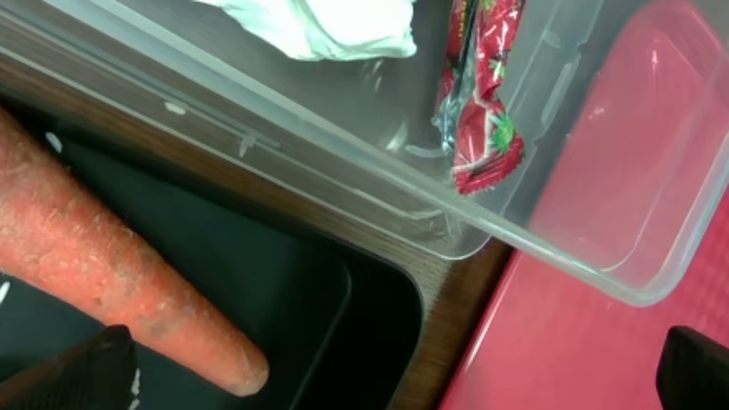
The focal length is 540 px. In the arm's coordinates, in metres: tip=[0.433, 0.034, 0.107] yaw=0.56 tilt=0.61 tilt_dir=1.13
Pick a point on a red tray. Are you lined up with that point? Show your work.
Red tray: at (551, 395)
Spot straight below the gripper: (240, 217)
Error right in the picture ≈ 0.170 m
Error up in the picture ≈ -0.124 m
Picture right, in the arm's axes = (cos(yaw), sin(yaw)) = (cos(0.56), sin(0.56)) = (0.847, 0.531)
Picture up, in the arm's axes = (-sin(yaw), cos(yaw)) = (-0.531, 0.847)
Move = error right × picture right + error up × picture up = 0.170 × (0.847, 0.531) + (-0.124) × (-0.531, 0.847) = (0.210, -0.015) m
Target = tip + move = (0.433, 0.034) + (0.210, -0.015) = (0.643, 0.019) m
Length of the move = √(0.210² + (-0.015)²) = 0.211 m
Lined up (within 0.02 m)? 0.211 ≥ 0.02, so no
